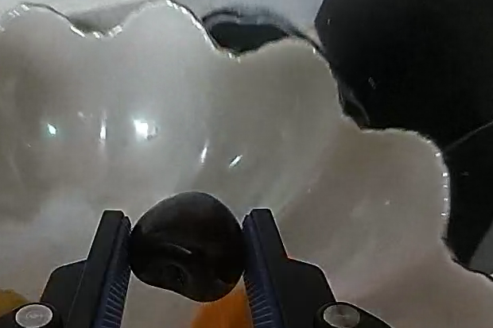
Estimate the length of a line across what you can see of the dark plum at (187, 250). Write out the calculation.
Real span ≈ 2.6 cm
Edges: (173, 291), (208, 194)
Span in pixels = √((208 − 173)² + (291 − 194)²) = 103 px
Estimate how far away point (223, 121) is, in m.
0.202
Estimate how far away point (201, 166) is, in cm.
20.8
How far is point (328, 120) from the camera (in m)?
0.180
